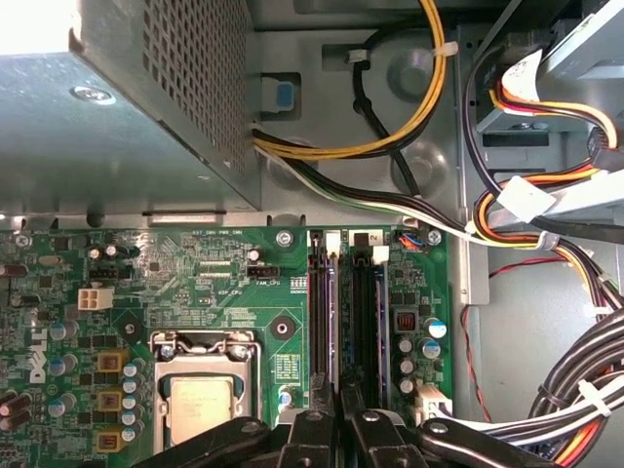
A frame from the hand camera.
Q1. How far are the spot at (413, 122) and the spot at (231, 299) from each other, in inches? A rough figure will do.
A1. Approximately 5in.

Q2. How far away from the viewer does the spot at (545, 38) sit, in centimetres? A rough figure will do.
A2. The camera is 13cm from the spot at (545, 38).

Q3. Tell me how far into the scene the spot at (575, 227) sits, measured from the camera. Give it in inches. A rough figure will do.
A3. Roughly 5in from the viewpoint.

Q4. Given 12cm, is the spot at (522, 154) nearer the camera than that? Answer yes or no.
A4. No

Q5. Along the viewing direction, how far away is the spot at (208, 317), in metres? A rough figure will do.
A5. Roughly 0.19m from the viewpoint.

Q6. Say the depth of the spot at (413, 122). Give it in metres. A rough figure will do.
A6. It's 0.16m away.

